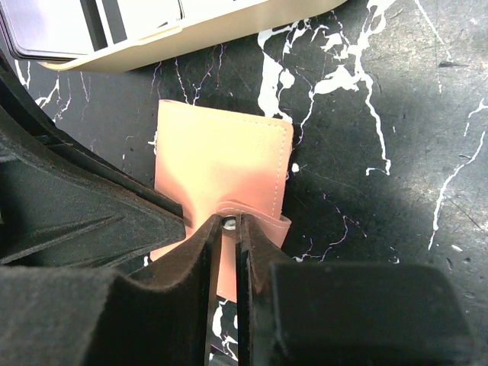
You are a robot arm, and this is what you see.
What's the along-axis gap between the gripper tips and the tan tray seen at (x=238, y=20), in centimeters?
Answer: That'd be 3.9 cm.
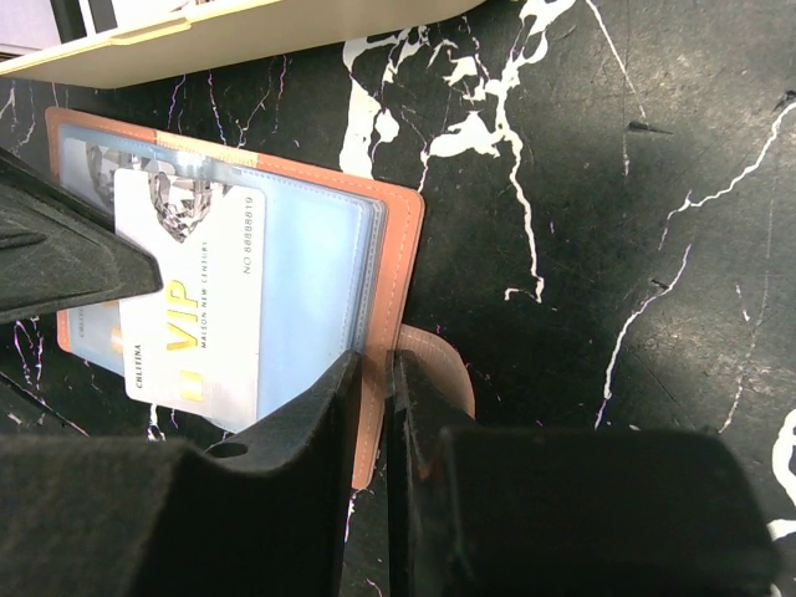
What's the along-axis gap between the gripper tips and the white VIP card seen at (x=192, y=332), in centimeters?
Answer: That'd be 2.1 cm.
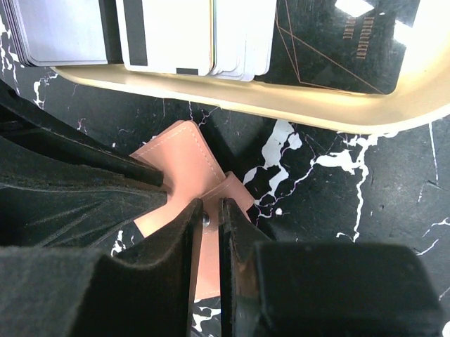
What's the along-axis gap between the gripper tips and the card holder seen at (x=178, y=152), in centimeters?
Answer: That'd be 2.6 cm.
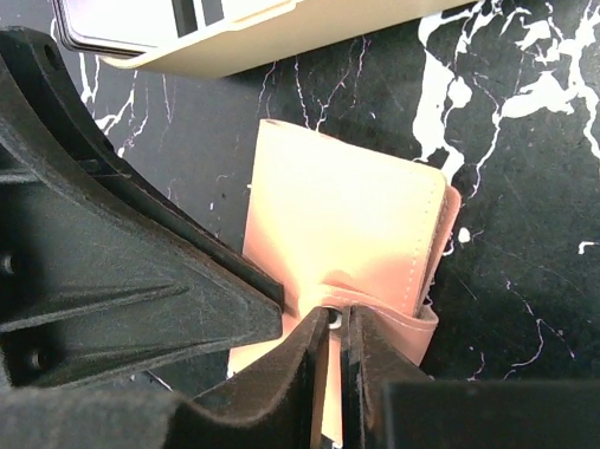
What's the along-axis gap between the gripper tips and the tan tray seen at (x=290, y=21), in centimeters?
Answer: That'd be 5.0 cm.
